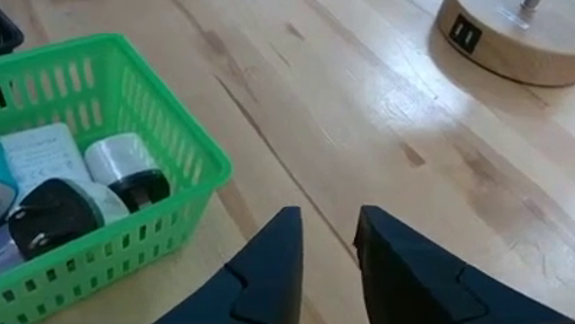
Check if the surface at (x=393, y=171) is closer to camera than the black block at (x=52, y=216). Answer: no
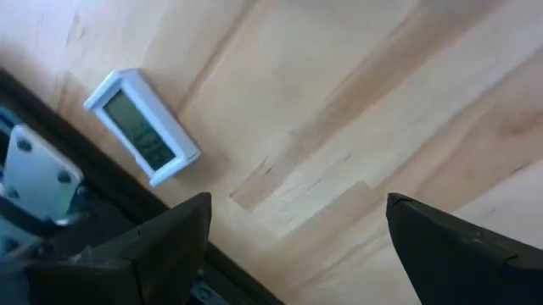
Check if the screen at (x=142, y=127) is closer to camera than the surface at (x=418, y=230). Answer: no
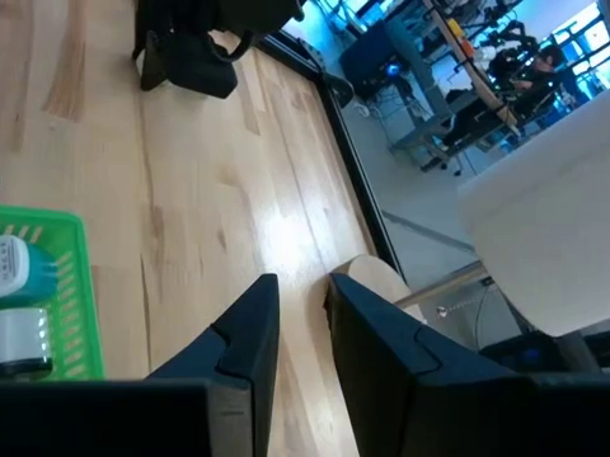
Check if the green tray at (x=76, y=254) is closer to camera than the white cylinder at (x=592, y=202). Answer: yes
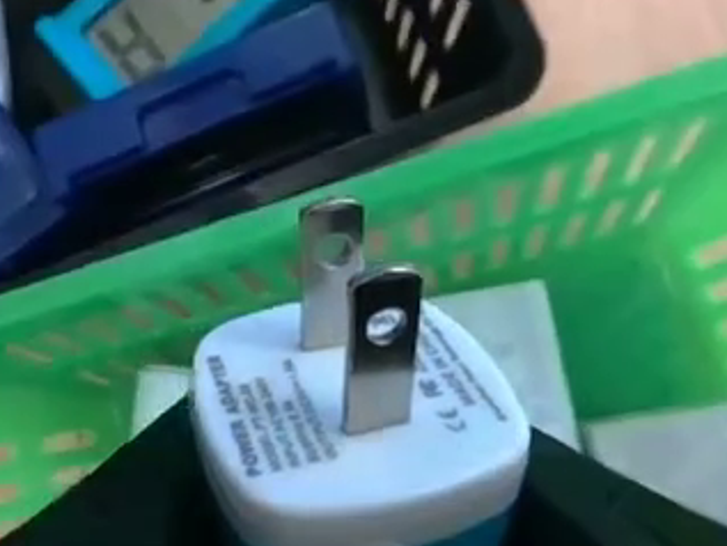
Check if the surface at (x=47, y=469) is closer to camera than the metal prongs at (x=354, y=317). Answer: no
